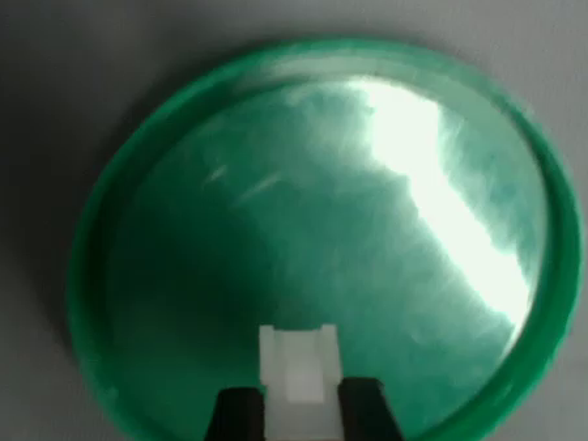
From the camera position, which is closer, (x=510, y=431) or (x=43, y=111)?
(x=43, y=111)

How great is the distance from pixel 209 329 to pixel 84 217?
0.097ft

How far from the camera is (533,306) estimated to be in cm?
14.0

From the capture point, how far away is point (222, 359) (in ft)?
0.45

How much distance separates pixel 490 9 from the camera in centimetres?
11.9

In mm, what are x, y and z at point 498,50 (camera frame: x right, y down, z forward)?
(31, -26, 122)

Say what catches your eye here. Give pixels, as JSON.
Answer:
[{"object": "tiny white blocky plastic terminal", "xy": [301, 372]}]

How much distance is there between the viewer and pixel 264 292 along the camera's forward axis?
0.13 meters

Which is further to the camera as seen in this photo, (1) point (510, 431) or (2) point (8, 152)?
(1) point (510, 431)

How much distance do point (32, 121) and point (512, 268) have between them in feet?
0.27

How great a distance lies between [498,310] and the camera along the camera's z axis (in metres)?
0.14

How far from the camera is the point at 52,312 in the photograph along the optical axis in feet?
0.44

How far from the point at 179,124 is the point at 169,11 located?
0.65 inches

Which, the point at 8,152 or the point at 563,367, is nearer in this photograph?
the point at 8,152

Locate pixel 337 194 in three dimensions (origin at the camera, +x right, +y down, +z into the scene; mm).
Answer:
(7, -4, 127)

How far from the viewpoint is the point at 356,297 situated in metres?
0.14

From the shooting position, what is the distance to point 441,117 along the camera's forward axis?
0.404 ft

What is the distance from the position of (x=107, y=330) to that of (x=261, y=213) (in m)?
0.03
